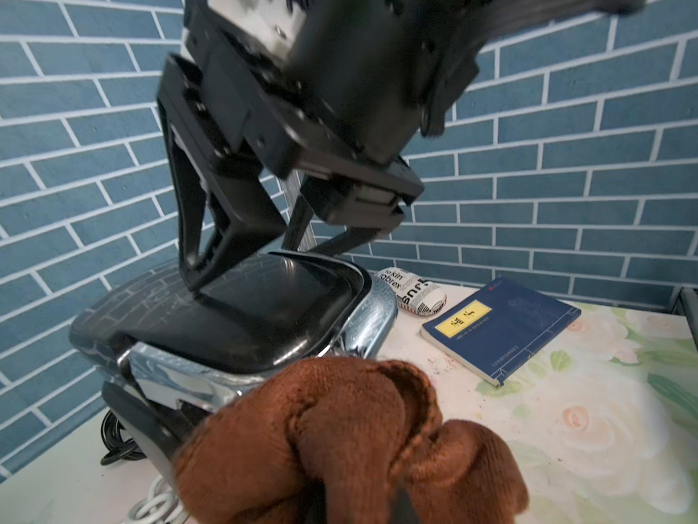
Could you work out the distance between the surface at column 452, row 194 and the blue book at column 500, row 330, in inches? About 9.7 in.
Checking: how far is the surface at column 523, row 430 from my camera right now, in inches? About 11.2 in.
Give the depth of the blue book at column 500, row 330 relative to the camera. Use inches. About 15.7 in.
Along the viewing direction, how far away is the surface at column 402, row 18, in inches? About 3.1 in.
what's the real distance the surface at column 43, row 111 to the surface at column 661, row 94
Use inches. About 30.8 in.
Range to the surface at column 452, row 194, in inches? About 21.2 in.
